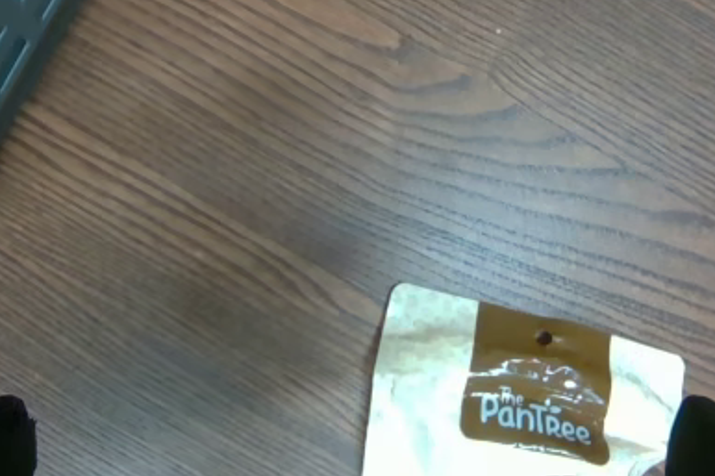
Would you say the beige Pantree pouch is left or right of the gripper?
=> Right.
From the tips of the fingers, how far forward along the approach axis is the beige Pantree pouch, in cm? Round it.
=> 14 centimeters.
